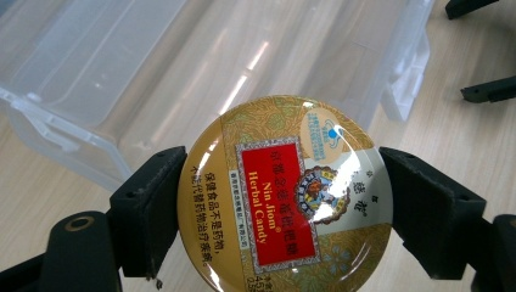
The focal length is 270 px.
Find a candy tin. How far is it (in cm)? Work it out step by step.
Position in the image: (285, 198)
Endpoints: (179, 193), (390, 193)
Size in pixels = 390 - 179 = 211 px
Real size ≈ 6.4 cm
Distance = focal length × real size / size in pixels = 270 × 6.4 / 211 = 8.2 cm
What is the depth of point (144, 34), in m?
0.278
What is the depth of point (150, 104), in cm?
25.6
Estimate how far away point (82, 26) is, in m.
0.282
